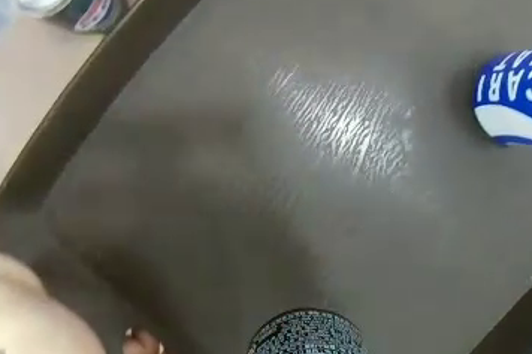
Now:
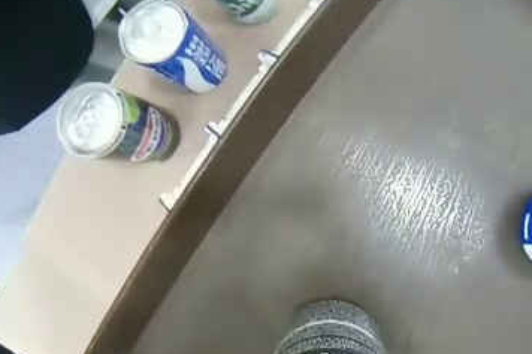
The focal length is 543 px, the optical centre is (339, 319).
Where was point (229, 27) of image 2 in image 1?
out of view
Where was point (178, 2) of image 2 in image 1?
out of view
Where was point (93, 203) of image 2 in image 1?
[28, 78]
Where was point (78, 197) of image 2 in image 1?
[13, 71]
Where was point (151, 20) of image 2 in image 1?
out of view
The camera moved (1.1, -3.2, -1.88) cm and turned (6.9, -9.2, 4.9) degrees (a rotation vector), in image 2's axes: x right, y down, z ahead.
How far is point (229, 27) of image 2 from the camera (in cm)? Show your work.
Match in image 1: out of view, so can't triangulate
Depth by eye ≈ 44.0 cm
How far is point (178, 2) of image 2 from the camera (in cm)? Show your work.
Match in image 1: out of view, so can't triangulate
Depth by eye ≈ 43.2 cm
